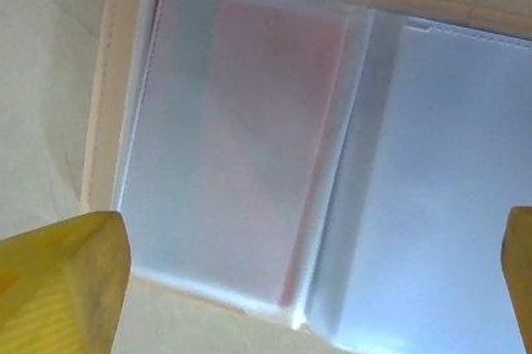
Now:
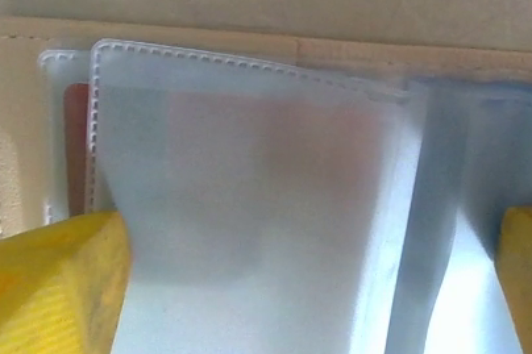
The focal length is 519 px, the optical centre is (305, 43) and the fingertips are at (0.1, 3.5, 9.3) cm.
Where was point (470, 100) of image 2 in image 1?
[401, 21]
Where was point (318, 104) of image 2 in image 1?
[307, 15]
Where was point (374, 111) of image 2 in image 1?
[341, 22]
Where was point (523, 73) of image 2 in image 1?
[448, 15]
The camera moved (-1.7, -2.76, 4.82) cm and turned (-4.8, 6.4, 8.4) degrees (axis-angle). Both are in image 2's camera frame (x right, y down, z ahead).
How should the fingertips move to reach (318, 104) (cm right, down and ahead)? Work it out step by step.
In image 1: (307, 15)
Lens distortion: small
Without the rotation = (307, 15) rotated by (4.8, -6.4, -8.4) degrees = (241, -25)
Disparity in y = -25 - 104 = -129 px
Pixels from centre = -25 - 43 = -68 px
Depth = (focal length * move down - pixels from centre * move ahead) / disparity = (519 * (-2.76) - (-68) * 4.82) / (-129) = (-1432.44 - (-327.76)) / (-129) = -1104.68 / (-129) = 8.6 cm
Right of the camera = (x - centre x) * depth / focal length = (318 - 305) * 8.6 / 519 = 0.2 cm
Down from the camera = (y - centre y) * depth / focal length = (104 - 43) * 8.6 / 519 = 1.0 cm
From the fingertips = (right, down, depth) - fingertips = (0.2, 1.0, 8.6) - (0.1, 3.5, 9.3) = (0.1, -2.5, -0.7) cm
If I closed now, would that point be between the fingertips? no
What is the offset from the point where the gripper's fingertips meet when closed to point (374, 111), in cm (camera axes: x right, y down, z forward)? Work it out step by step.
In image 1: (341, 22)
Lens distortion: small
Without the rotation = (341, 22) rotated by (4.8, -6.4, -8.4) degrees = (277, -22)
Disparity in y = -22 - 111 = -133 px
Pixels from centre = -22 - 43 = -65 px
Depth = (focal length * move down - pixels from centre * move ahead) / disparity = (519 * (-2.76) - (-65) * 4.82) / (-133) = (-1432.44 - (-313.3)) / (-133) = -1119.14 / (-133) = 8.4 cm
Right of the camera = (x - centre x) * depth / focal length = (374 - 305) * 8.4 / 519 = 1.1 cm
Down from the camera = (y - centre y) * depth / focal length = (111 - 43) * 8.4 / 519 = 1.1 cm
From the fingertips = (right, down, depth) - fingertips = (1.1, 1.1, 8.4) - (0.1, 3.5, 9.3) = (1.0, -2.4, -0.9) cm
If I closed now, would that point be between the fingertips? no
